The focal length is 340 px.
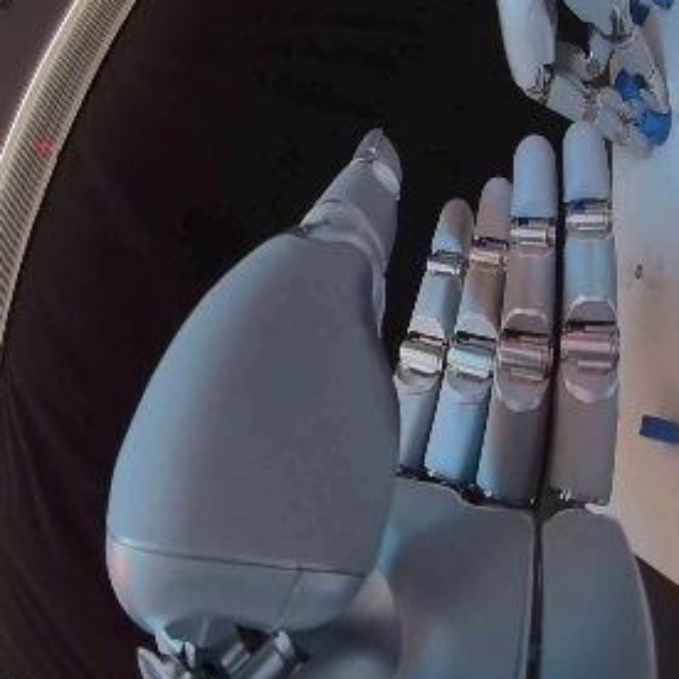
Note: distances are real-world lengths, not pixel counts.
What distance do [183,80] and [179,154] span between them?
20.2 cm

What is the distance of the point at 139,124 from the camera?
2.616 ft

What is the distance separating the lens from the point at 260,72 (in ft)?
2.27

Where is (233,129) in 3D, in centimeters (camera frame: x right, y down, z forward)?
(-25.4, -38.6, 70.0)

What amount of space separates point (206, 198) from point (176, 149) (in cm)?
17.6

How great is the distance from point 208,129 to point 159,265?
291 mm

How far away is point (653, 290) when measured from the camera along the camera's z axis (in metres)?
0.17

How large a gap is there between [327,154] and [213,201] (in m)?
0.27

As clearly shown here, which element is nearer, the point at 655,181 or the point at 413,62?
the point at 655,181

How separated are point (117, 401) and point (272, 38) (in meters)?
0.83

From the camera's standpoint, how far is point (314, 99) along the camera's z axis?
0.65 m

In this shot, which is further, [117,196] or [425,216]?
[117,196]

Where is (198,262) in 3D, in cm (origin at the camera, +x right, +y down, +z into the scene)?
(-31.3, -12.9, 70.2)

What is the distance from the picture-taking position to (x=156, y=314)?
72.8 cm

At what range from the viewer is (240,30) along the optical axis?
0.72 metres

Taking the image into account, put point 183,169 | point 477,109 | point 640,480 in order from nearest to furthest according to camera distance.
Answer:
point 640,480 → point 477,109 → point 183,169

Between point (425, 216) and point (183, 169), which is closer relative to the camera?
point (425, 216)

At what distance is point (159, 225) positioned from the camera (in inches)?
29.21

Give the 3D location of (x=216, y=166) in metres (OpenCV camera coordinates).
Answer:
(-0.291, -0.313, 0.706)

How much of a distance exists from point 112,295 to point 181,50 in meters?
0.60

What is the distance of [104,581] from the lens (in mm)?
718

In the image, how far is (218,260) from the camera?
687mm

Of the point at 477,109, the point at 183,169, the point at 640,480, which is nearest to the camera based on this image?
the point at 640,480
